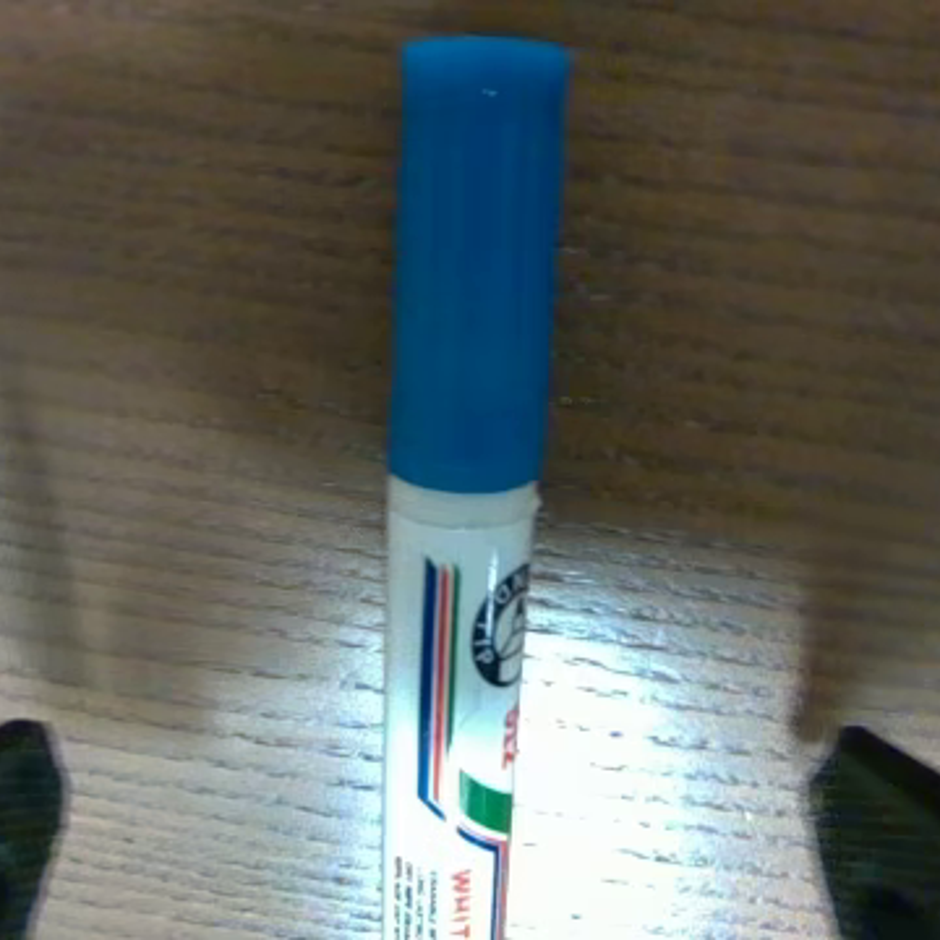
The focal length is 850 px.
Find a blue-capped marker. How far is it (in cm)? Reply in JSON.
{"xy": [484, 103], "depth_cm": 6.9}
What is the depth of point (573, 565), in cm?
9.5
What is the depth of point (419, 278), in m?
0.074
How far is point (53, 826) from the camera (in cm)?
9.9
